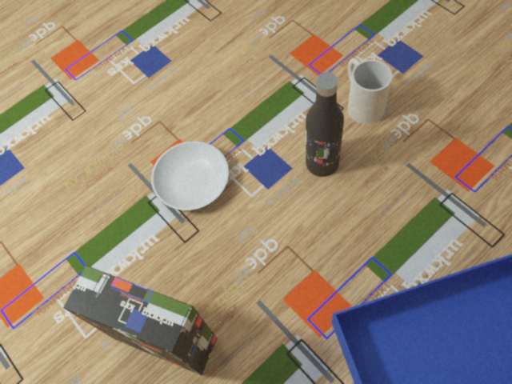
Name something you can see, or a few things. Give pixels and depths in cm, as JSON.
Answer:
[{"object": "box", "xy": [142, 319], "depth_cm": 63.8}, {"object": "bowl", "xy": [190, 175], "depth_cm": 95.0}]

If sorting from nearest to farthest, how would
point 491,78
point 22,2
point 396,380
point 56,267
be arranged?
1. point 396,380
2. point 56,267
3. point 491,78
4. point 22,2

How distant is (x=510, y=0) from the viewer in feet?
3.53

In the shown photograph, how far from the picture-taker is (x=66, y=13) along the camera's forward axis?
116.9cm

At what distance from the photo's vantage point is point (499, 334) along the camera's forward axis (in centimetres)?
78.3

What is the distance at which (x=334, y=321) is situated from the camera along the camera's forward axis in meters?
0.77

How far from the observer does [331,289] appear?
83.8 cm

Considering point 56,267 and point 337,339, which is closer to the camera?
point 337,339

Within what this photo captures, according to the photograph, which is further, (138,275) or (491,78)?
(491,78)

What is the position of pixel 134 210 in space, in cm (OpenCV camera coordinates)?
(-21.6, 3.3, 93.1)

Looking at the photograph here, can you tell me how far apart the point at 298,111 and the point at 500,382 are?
562 millimetres

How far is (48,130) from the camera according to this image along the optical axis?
1.03 meters

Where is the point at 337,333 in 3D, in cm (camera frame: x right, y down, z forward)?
(12.2, 21.2, 78.5)

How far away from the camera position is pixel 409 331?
31.31 inches

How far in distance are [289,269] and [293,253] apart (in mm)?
29

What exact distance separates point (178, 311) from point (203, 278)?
0.740 ft

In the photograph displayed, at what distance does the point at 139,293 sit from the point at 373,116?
1.755 feet

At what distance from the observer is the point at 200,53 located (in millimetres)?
1083
